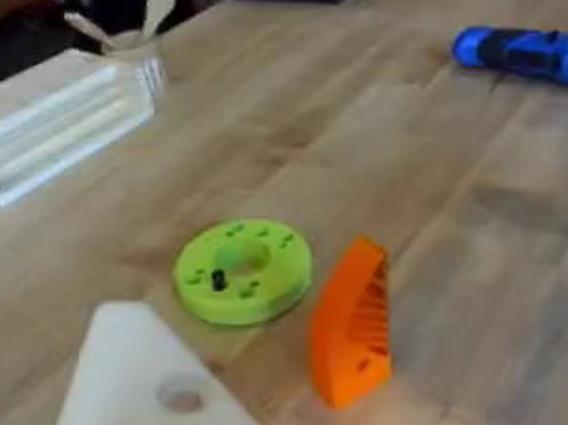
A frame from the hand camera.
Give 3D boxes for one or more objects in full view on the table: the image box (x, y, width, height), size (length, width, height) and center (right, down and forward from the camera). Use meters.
1. orange plastic part: [310, 237, 81, 171], [0.044, 0.020, 0.085], [0.033, 0.063, 0.352] m

